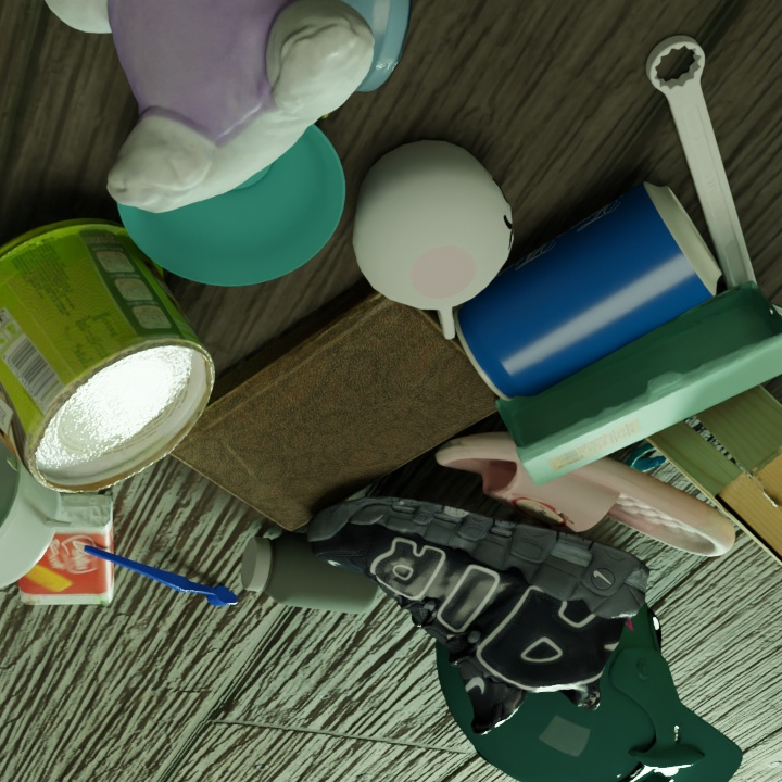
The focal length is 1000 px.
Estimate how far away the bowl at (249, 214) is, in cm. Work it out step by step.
Edge pixels: (138, 248), (342, 164)
Real span across the view ≈ 12.1 cm
Span in the image = sqrt((342 - 138)^2 + (248 - 164)^2) = 221 px
Depth = focal length * real span / span in the image = 1000 * 12.1 / 221 = 54.8 cm
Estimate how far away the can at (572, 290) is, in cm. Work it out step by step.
Edge pixels: (472, 363), (697, 228)
Real span across the view ≈ 16.1 cm
Span in the image = sqrt((697 - 472)^2 + (363 - 228)^2) = 262 px
Depth = focal length * real span / span in the image = 1000 * 16.1 / 262 = 61.5 cm
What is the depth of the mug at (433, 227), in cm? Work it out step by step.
Edge pixels: (475, 157), (382, 294)
Real span across the view ≈ 9.6 cm
Span in the image = sqrt((475 - 382)^2 + (294 - 157)^2) = 166 px
Depth = focal length * real span / span in the image = 1000 * 9.6 / 166 = 57.8 cm
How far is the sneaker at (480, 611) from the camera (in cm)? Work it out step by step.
Edge pixels: (308, 527), (646, 603)
Real span across the view ≈ 25.5 cm
Span in the image = sqrt((646 - 308)^2 + (603 - 527)^2) = 346 px
Depth = focal length * real span / span in the image = 1000 * 25.5 / 346 = 73.7 cm
